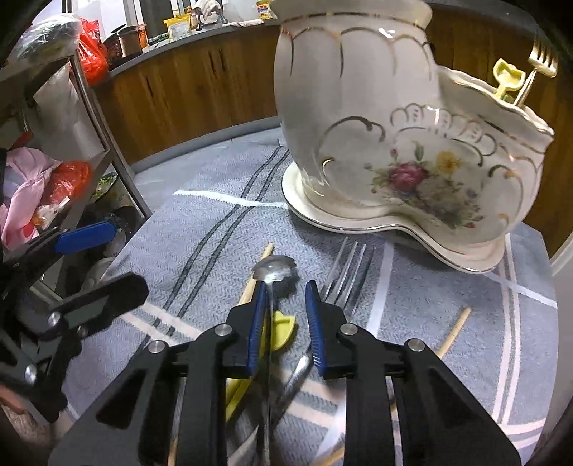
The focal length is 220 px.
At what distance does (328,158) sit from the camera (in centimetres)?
10.2

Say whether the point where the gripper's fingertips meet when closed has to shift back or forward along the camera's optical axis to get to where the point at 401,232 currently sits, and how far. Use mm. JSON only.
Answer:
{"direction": "forward", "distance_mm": 21}

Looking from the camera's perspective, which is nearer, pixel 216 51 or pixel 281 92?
pixel 281 92

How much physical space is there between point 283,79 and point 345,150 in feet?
0.151

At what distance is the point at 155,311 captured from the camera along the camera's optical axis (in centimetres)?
13.0

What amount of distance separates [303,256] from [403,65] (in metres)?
0.127

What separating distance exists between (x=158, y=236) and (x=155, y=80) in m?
1.322

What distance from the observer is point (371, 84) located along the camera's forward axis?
0.067 metres

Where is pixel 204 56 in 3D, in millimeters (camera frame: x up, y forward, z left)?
(1026, 889, 454)

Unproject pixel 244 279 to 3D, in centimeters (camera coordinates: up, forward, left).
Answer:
(-2.9, 14.2, 2.6)

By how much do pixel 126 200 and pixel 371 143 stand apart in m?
1.011

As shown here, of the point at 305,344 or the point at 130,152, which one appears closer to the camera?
the point at 305,344

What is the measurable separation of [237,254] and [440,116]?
0.488ft

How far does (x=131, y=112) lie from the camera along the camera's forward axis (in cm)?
96.5

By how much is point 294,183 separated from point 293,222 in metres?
0.029

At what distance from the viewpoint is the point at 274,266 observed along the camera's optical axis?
13.6 centimetres

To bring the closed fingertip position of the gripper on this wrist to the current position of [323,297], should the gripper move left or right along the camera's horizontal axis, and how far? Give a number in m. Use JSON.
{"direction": "right", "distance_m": 0.023}

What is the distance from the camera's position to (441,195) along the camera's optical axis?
9.0 centimetres

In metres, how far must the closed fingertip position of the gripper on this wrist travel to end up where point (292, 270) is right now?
0.019

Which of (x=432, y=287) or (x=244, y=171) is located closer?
(x=432, y=287)

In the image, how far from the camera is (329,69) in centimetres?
6.8

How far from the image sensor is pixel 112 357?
0.346ft

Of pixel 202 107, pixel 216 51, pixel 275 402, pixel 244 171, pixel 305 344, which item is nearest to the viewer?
pixel 275 402

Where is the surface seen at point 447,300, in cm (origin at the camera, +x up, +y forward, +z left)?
(-4.3, 11.2, -10.9)

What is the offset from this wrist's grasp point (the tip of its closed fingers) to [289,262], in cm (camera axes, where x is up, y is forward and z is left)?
(1.9, 1.1, -0.3)

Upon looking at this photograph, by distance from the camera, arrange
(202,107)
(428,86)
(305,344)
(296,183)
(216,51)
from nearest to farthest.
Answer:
1. (428,86)
2. (305,344)
3. (296,183)
4. (216,51)
5. (202,107)

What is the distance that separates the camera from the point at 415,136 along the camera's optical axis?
3.05 inches
